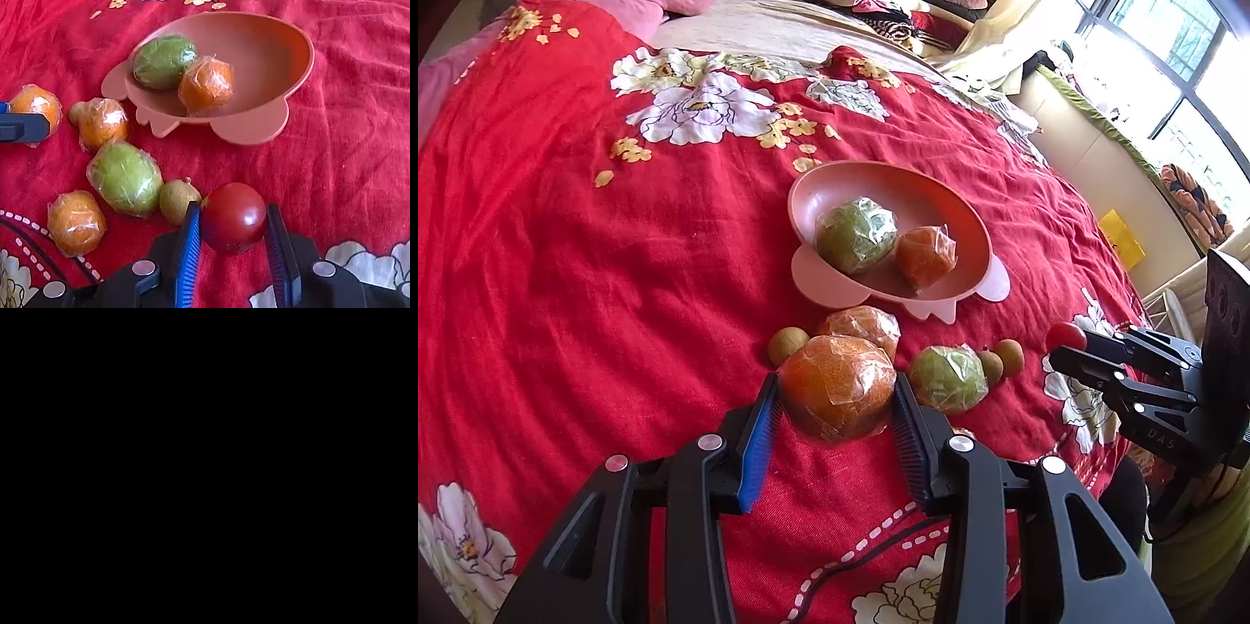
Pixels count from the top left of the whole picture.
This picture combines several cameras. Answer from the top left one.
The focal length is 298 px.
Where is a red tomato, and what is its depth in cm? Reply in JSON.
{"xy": [235, 216], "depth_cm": 10.9}
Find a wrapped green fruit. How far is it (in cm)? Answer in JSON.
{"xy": [125, 178], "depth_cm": 16.2}
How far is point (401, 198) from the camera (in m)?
0.14
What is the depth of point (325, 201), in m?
0.15
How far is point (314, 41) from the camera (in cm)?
24.5
